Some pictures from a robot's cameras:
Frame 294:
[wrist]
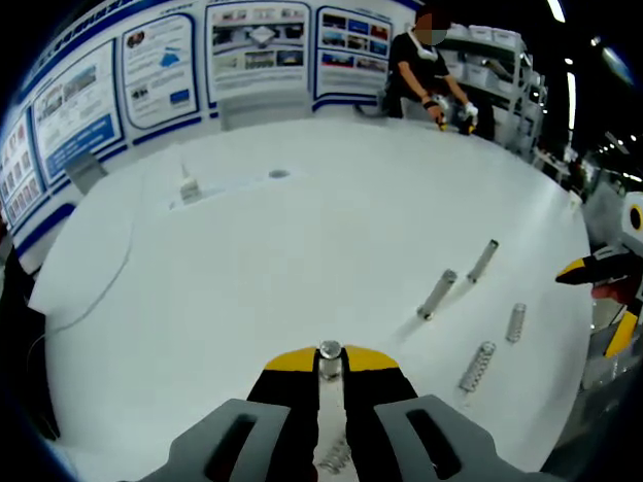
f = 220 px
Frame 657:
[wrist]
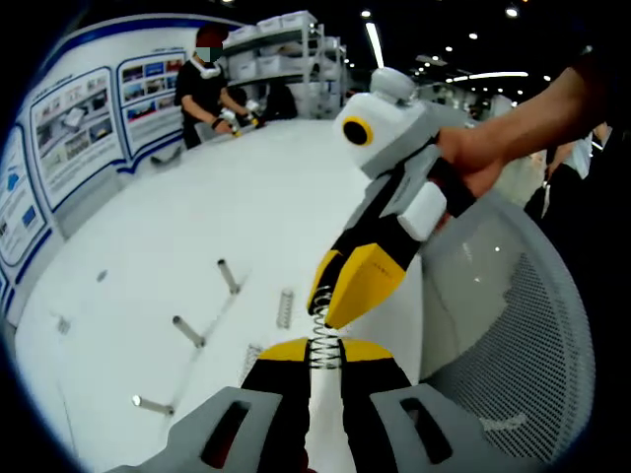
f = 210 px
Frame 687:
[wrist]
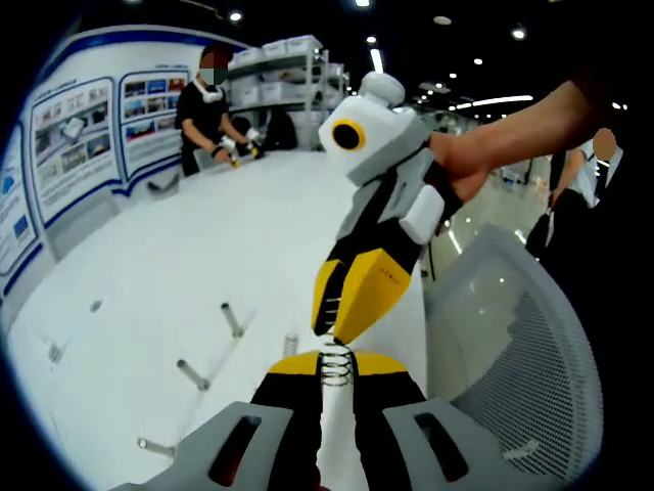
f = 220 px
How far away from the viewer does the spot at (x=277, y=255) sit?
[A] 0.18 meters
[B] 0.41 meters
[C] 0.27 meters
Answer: [B]
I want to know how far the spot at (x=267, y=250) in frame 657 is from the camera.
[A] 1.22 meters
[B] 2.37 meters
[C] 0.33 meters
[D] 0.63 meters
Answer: [C]
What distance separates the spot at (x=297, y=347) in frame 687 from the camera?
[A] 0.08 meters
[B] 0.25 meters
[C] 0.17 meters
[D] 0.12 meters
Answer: [B]
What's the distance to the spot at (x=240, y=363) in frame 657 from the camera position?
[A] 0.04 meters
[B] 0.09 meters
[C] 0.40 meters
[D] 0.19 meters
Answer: [D]
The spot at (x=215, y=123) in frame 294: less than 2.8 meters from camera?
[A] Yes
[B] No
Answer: [A]
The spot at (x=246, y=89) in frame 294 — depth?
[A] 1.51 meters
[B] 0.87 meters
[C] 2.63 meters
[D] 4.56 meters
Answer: [A]
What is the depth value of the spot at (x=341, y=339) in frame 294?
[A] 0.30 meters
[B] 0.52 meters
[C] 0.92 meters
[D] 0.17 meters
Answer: [D]
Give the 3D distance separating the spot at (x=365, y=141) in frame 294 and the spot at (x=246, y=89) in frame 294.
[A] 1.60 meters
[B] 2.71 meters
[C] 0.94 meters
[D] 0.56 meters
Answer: [A]
